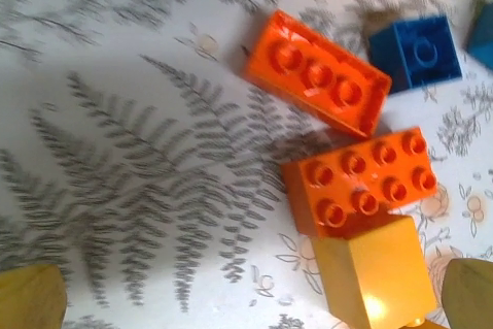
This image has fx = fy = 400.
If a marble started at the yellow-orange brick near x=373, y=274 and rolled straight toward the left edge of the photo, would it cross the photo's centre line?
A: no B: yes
B: yes
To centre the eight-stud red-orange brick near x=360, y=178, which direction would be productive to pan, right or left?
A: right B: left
A: right
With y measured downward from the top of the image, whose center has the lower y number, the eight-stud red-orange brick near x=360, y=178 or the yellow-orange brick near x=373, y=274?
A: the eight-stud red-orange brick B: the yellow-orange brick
A: the eight-stud red-orange brick
